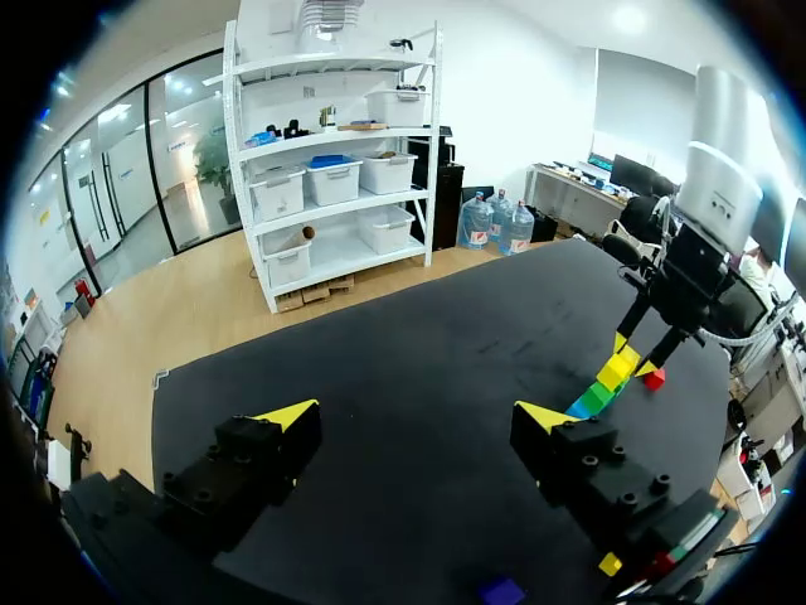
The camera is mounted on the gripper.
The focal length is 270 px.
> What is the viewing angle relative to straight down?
51°
